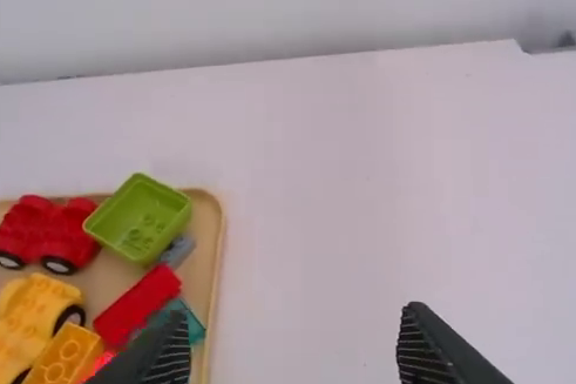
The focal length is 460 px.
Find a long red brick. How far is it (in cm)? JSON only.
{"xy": [139, 307], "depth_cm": 32.2}
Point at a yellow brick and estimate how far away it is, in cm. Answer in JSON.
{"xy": [58, 372], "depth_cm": 30.7}
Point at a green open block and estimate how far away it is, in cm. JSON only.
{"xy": [140, 216], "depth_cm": 37.3}
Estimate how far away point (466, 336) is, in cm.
31.6
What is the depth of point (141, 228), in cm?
36.7
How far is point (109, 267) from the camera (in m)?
0.380
